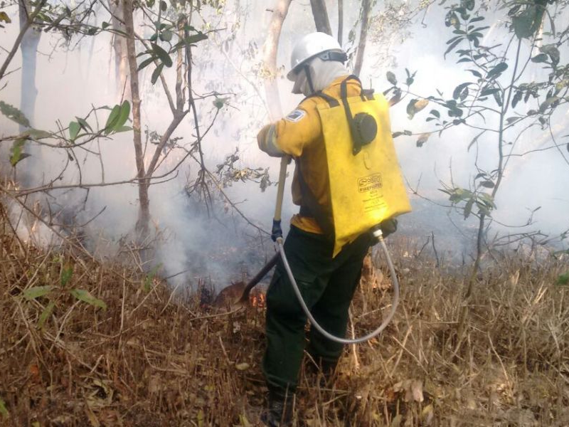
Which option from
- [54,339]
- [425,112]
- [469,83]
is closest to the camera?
[54,339]

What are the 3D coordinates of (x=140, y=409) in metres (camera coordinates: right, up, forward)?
(-0.67, -0.91, 2.23)

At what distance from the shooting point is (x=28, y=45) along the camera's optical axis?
23.6ft

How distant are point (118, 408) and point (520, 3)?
3217 mm

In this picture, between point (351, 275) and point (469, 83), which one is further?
point (469, 83)

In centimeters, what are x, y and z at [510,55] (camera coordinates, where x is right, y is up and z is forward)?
(766, 541, 1754)

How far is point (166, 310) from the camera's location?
10.3ft

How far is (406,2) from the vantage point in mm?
9780

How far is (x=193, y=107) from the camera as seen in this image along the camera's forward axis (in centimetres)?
374

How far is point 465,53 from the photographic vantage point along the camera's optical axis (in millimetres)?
3556

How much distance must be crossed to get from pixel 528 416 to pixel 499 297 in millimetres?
1067

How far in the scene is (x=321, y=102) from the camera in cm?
229

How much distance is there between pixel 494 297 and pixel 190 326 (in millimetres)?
2088

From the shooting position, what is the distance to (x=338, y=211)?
7.44 feet

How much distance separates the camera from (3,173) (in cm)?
476

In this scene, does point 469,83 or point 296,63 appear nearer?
point 296,63

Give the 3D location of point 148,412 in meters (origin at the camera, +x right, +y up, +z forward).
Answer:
(-0.62, -0.90, 2.18)

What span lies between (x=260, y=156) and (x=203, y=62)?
3.18 m

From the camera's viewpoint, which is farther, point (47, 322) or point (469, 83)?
point (469, 83)

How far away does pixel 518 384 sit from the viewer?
2774 mm

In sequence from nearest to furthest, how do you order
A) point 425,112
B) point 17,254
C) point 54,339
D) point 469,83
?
point 54,339
point 17,254
point 469,83
point 425,112

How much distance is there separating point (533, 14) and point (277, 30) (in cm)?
609

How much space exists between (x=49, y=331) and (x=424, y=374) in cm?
199
